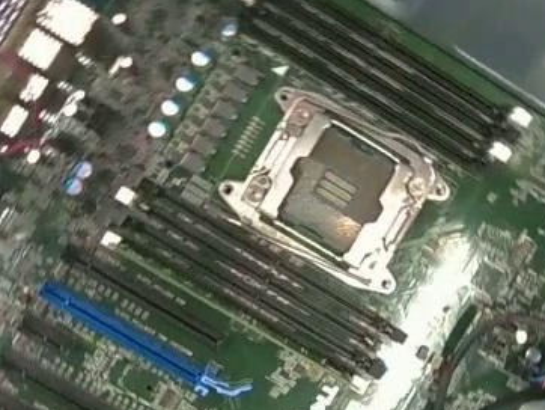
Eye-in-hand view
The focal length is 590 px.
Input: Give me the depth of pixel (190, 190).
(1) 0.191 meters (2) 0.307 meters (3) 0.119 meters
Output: (2) 0.307 meters
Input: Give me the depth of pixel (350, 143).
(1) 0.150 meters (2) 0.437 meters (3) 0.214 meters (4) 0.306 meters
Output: (4) 0.306 meters
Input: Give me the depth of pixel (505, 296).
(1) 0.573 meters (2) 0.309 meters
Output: (2) 0.309 meters
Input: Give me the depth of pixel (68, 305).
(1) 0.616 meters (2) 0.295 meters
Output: (2) 0.295 meters
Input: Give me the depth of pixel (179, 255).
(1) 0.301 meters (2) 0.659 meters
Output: (1) 0.301 meters
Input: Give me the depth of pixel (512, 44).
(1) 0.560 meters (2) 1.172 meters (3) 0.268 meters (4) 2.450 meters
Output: (3) 0.268 meters
